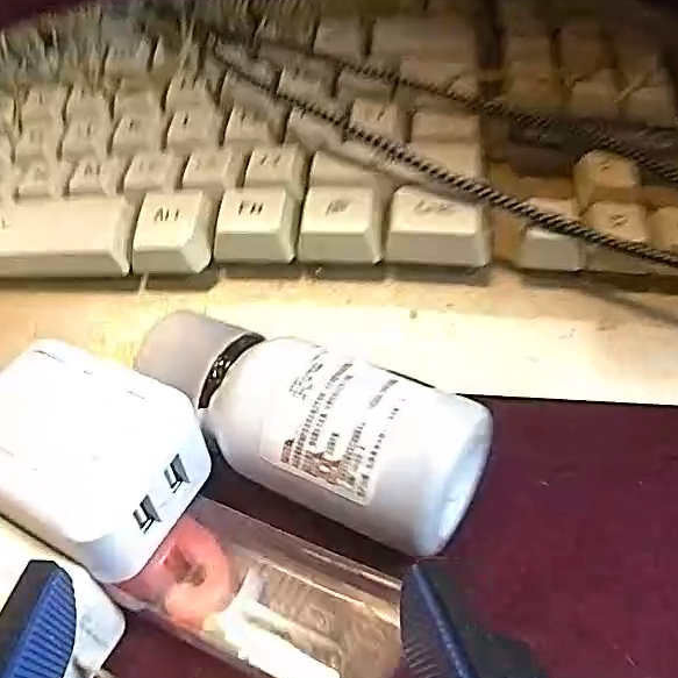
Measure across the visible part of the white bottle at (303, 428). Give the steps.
Actual span ≈ 3.1 cm
Edges: (276, 491), (337, 353)
Span in the image = √((337 - 276)² + (491 - 353)²) = 151 px
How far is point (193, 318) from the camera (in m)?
0.167
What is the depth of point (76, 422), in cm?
14.3
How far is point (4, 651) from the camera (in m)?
0.089
